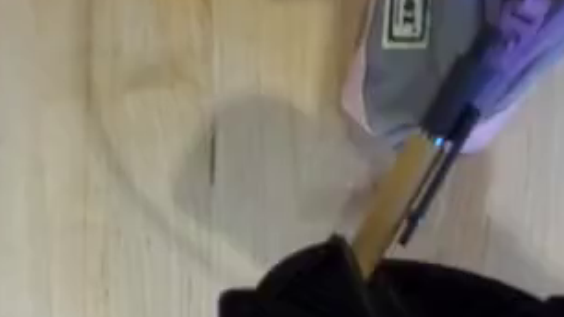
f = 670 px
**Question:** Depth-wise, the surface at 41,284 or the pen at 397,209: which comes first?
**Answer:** pen at 397,209

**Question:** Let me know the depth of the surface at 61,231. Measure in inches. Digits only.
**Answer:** 13.9

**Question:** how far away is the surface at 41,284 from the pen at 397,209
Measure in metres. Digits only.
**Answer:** 0.244

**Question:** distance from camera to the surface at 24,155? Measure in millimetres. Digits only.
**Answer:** 349

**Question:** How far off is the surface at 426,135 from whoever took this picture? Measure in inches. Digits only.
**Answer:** 7.5

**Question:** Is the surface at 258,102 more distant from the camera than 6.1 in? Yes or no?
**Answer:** Yes

